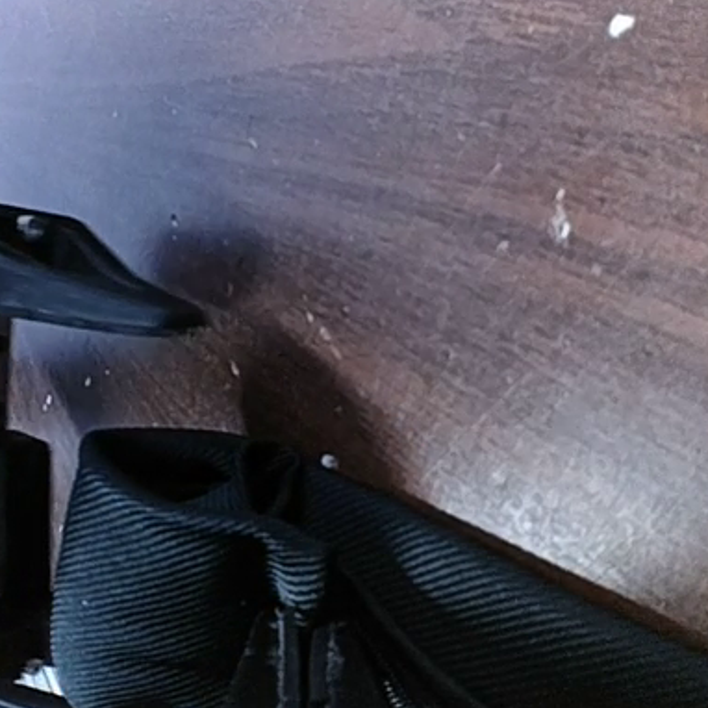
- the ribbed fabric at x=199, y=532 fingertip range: 28 millimeters
